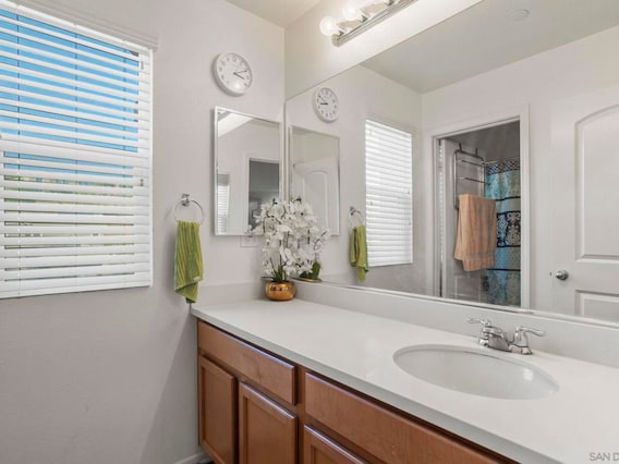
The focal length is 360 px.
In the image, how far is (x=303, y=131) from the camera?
6.97 ft

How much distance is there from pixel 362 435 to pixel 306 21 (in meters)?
2.08

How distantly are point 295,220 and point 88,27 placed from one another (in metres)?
1.27

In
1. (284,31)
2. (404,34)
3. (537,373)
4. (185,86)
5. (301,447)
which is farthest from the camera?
(284,31)

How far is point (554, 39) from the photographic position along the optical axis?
3.62 ft

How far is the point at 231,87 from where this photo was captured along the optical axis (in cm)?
198

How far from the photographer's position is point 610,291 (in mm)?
1007

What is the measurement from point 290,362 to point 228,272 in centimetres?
90

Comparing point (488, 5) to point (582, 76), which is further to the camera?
point (488, 5)

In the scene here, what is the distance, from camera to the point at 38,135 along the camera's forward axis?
150cm

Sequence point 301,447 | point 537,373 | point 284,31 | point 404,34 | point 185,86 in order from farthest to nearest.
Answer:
1. point 284,31
2. point 185,86
3. point 404,34
4. point 301,447
5. point 537,373

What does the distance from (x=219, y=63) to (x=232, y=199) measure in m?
0.72

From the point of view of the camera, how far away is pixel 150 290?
174 cm

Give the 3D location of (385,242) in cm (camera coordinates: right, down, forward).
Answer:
(35, 5, 166)

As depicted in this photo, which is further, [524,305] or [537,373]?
[524,305]

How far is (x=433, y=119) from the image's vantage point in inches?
56.9

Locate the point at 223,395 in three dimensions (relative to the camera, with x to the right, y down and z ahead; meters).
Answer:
(-0.37, 0.71, 1.59)

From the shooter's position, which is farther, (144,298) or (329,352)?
(144,298)

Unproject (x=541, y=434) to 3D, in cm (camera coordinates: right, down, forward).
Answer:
(42, 36, 63)

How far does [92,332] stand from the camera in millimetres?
1595

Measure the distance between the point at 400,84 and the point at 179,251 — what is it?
127 centimetres

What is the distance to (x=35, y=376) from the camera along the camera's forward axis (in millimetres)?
1478

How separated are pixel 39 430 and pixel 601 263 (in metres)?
2.11
